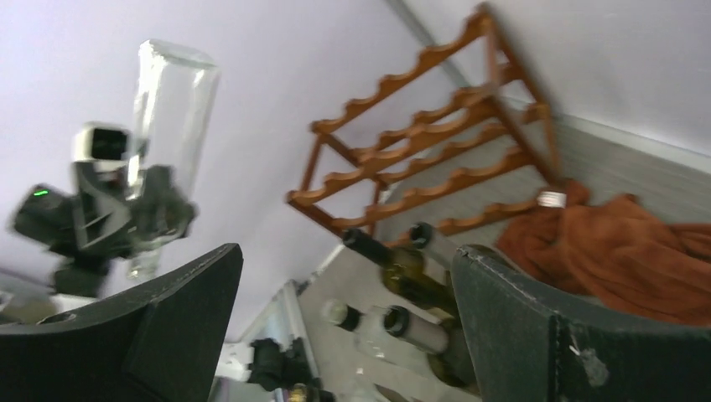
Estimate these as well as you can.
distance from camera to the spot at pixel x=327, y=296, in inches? 35.7 inches.
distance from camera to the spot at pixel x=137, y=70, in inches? 28.0 inches.
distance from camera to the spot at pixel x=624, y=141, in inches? 22.3 inches.
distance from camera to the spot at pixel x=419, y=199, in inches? 25.1 inches.
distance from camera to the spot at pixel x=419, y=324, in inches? 13.5 inches.
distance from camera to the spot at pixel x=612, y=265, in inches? 17.7 inches.
